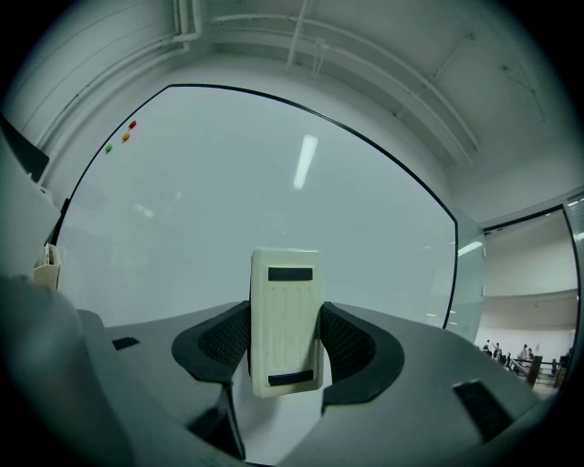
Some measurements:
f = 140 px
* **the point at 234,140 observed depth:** 22.9 cm.
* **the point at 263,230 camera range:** 19.9 cm.
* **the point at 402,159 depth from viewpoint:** 98.0 cm.
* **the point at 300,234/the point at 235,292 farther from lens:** The point at 300,234.
